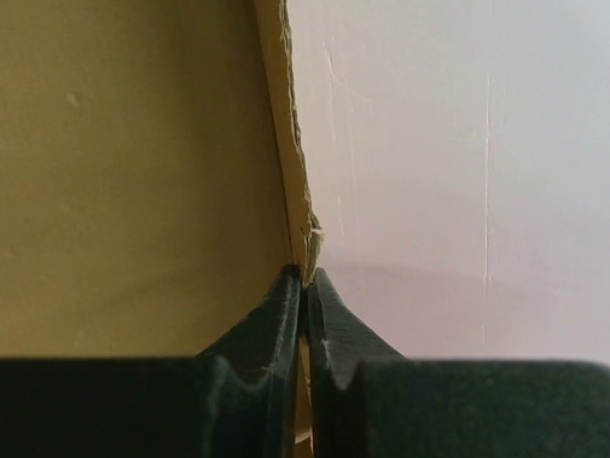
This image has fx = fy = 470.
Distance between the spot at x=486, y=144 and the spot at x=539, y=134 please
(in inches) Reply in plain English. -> roughly 1.8 inches
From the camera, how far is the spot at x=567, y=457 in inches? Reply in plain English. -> 1.2 inches from the camera.
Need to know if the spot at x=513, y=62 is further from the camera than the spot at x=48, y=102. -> yes
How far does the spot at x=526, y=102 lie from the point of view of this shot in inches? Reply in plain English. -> I'd say 15.8 inches.
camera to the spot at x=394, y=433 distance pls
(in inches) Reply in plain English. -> 1.2 inches or so.
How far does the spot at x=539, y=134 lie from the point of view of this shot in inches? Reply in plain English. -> Maybe 16.0 inches.
